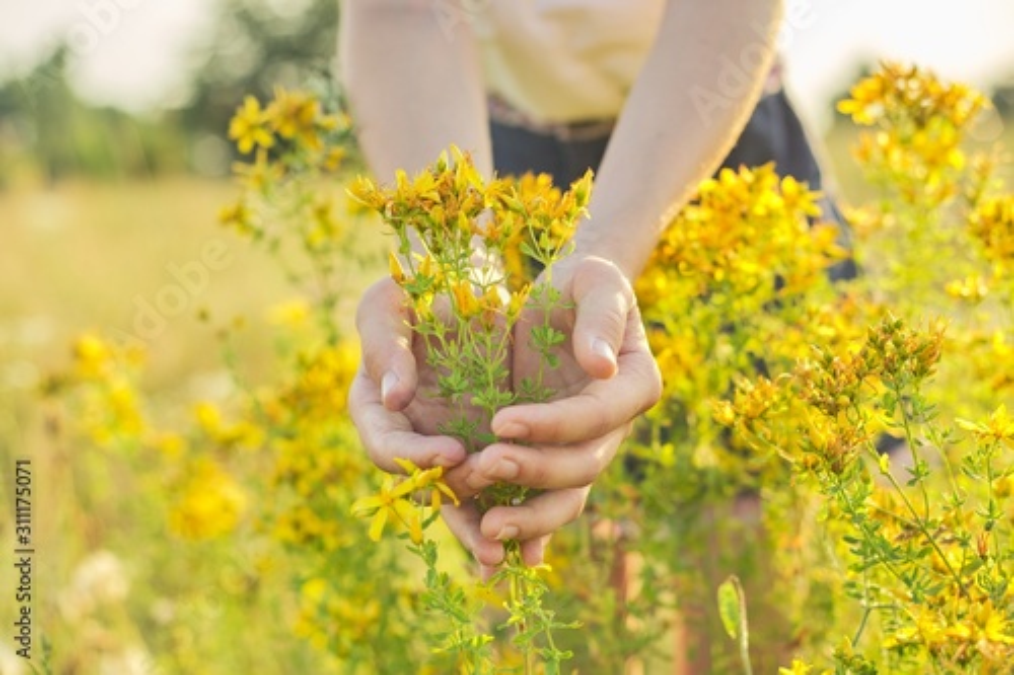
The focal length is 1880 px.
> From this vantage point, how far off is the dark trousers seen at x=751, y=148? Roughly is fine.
The dark trousers seen at x=751, y=148 sits about 1.7m away.
